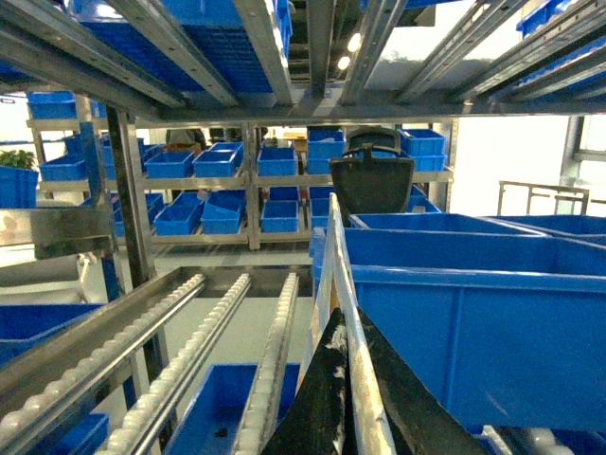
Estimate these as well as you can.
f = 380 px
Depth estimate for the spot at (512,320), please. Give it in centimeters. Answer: It's about 38.4 cm away.
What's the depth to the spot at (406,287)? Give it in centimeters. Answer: Approximately 38.5 cm.
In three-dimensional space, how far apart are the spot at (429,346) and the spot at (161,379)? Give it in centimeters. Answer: 38.8 cm or so.
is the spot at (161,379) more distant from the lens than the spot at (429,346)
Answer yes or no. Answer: Yes.
